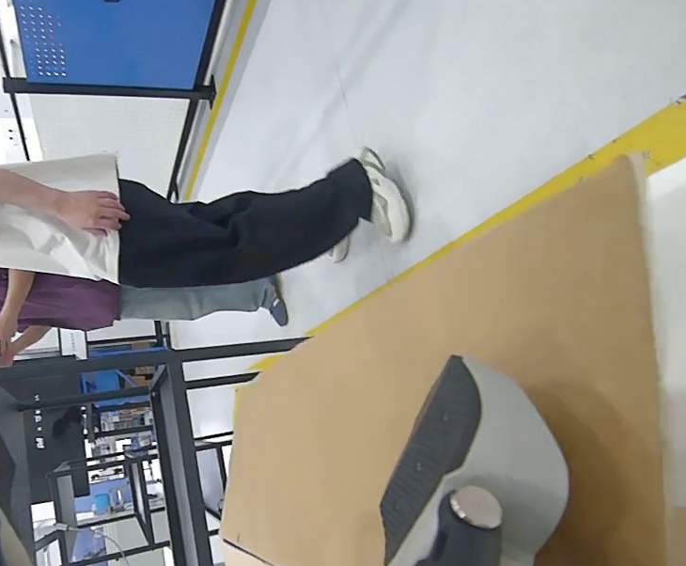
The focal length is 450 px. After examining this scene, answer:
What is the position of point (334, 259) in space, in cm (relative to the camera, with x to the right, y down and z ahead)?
(-3.5, -6.5, 162.6)

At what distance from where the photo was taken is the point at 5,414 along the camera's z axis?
0.702 meters

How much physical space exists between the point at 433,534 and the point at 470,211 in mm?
1140

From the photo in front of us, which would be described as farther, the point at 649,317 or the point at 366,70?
the point at 366,70

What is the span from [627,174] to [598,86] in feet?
3.117

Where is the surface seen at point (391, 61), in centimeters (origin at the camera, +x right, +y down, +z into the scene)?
(12.7, -60.1, 138.1)

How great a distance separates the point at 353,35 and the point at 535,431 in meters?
1.638

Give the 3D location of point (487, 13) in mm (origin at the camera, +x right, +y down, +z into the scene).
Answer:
(303, -570, 1110)

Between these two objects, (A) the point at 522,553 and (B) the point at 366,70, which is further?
(B) the point at 366,70

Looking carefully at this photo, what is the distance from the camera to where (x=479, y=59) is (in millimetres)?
1131

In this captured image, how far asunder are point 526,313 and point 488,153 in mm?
1067

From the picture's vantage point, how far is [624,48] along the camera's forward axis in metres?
0.878

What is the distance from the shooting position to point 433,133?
4.104 feet

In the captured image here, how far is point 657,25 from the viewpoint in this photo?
32.80 inches

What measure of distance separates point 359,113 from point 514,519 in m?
1.540

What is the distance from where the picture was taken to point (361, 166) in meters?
1.330

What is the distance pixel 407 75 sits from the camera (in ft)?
4.347

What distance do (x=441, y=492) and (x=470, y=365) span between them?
0.098ft

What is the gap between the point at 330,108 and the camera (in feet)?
5.418

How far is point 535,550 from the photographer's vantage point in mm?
79
